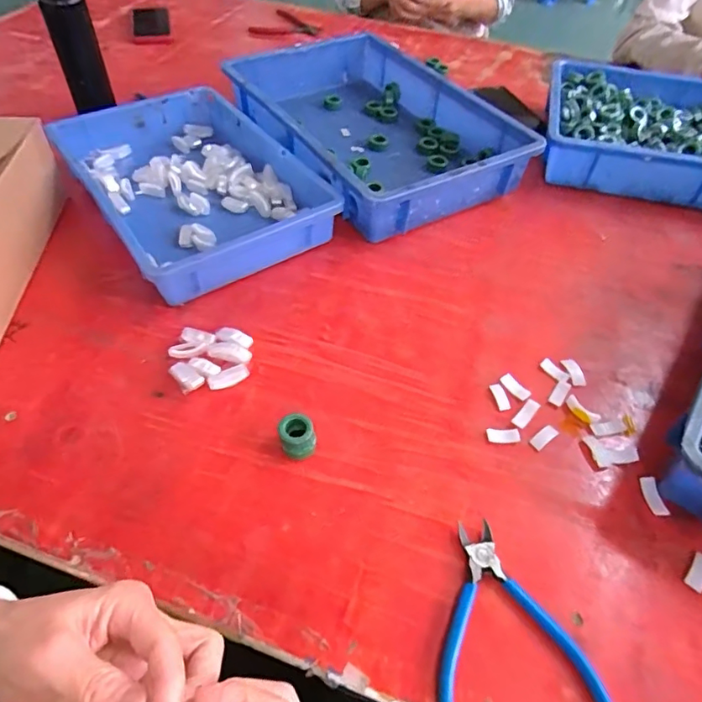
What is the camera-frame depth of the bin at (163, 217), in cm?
68.0
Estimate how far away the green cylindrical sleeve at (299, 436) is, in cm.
46.3
